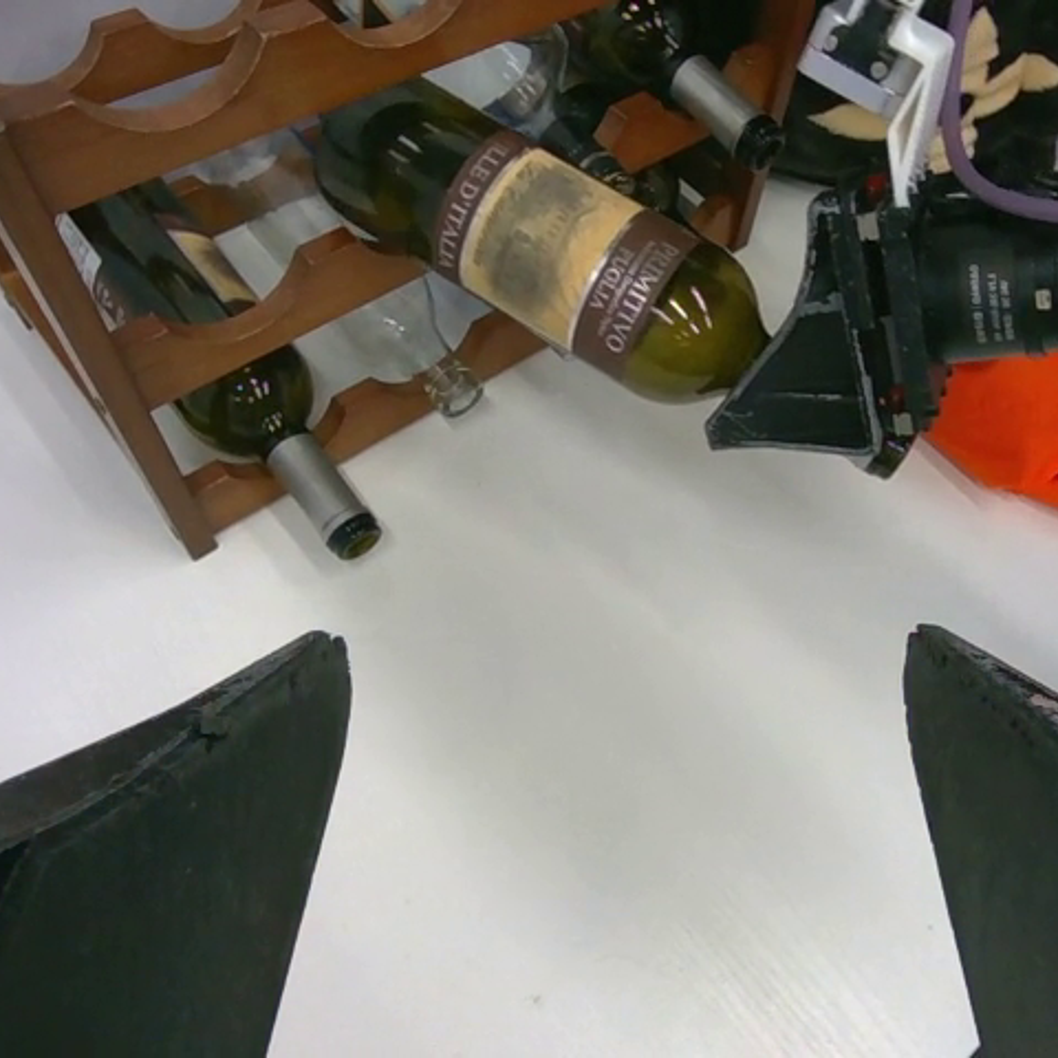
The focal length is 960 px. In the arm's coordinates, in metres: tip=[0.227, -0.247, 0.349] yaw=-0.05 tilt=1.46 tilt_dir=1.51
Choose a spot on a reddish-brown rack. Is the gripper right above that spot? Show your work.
Reddish-brown rack: pixel (34, 148)
Going straight down, the gripper lands at: (554, 977)
Error right in the image: about -0.191 m
Error up in the image: about 0.216 m
Image right, in the arm's axes = (cos(yaw), sin(yaw)) = (cos(-0.05), sin(-0.05)) = (0.999, -0.050)
Image up, in the arm's axes = (-sin(yaw), cos(yaw)) = (0.050, 0.999)
Move = error right * image right + error up * image up = -0.191 * (0.999, -0.050) + 0.216 * (0.050, 0.999) = (-0.180, 0.225) m
Target = tip + move = (0.227, -0.247) + (-0.180, 0.225) = (0.047, -0.022) m
Distance to move = sqrt((-0.180)^2 + 0.225^2) = 0.288 m
Lined up (within 0.02 m)? 0.288 >= 0.02, so no
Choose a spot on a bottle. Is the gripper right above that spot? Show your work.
Bottle: pixel (448, 188)
Going straight down, the gripper lands at: (554, 977)
Error right in the image: about -0.063 m
Error up in the image: about 0.281 m
Image right, in the arm's axes = (cos(yaw), sin(yaw)) = (cos(-0.05), sin(-0.05)) = (0.999, -0.050)
Image up, in the arm's axes = (-sin(yaw), cos(yaw)) = (0.050, 0.999)
Move = error right * image right + error up * image up = -0.063 * (0.999, -0.050) + 0.281 * (0.050, 0.999) = (-0.049, 0.284) m
Target = tip + move = (0.227, -0.247) + (-0.049, 0.284) = (0.178, 0.037) m
Distance to move = sqrt((-0.049)^2 + 0.284^2) = 0.288 m
Lined up (within 0.02 m)? 0.288 >= 0.02, so no
